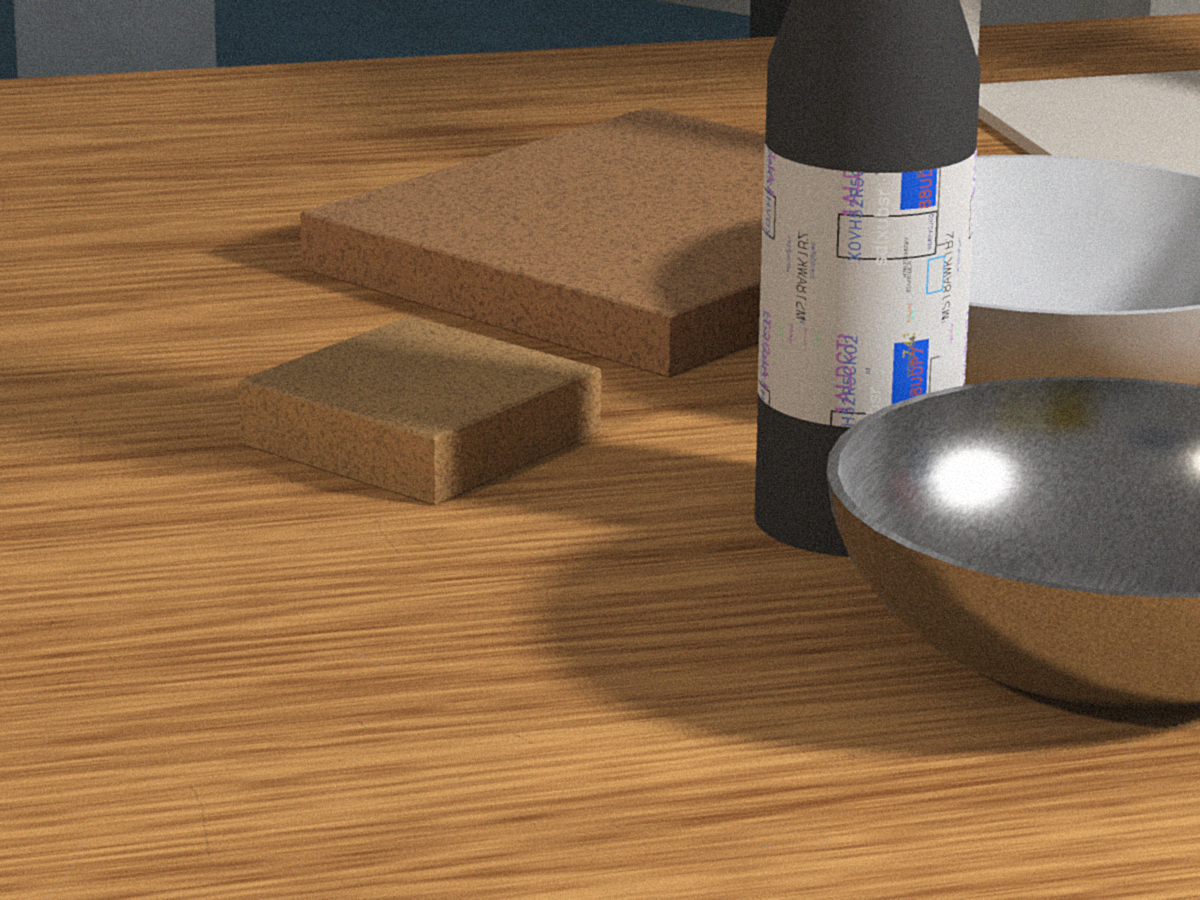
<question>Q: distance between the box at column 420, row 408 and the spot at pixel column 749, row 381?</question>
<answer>approximately 13.8 cm</answer>
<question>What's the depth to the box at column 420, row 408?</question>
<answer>approximately 99.4 cm</answer>
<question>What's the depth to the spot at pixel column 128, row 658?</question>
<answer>approximately 87.7 cm</answer>
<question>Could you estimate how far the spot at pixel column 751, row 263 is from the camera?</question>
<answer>approximately 113.0 cm</answer>
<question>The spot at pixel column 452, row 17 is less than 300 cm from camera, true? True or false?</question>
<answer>false</answer>
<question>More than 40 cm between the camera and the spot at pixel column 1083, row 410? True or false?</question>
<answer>true</answer>
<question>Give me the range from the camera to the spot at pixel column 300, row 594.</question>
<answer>approximately 91.8 cm</answer>
